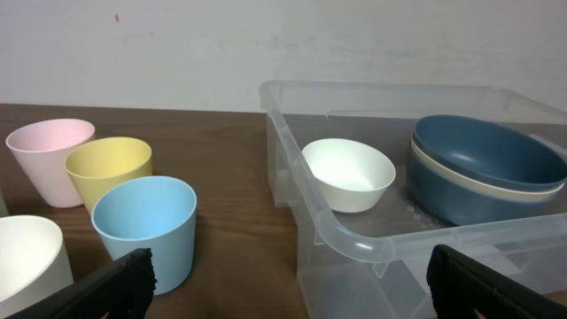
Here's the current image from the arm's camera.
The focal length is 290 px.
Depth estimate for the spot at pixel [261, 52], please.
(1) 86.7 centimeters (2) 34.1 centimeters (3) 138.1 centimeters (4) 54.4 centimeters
(4) 54.4 centimeters
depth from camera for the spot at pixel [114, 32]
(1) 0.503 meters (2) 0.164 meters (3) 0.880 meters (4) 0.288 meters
(1) 0.503 meters
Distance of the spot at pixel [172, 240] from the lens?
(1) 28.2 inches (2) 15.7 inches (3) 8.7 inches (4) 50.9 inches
(3) 8.7 inches
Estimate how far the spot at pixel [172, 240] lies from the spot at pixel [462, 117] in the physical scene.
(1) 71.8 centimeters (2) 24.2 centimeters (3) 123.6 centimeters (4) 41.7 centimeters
(4) 41.7 centimeters
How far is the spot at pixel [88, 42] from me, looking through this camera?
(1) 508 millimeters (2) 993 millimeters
(1) 508 millimeters
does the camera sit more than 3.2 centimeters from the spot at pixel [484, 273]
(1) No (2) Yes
(2) Yes
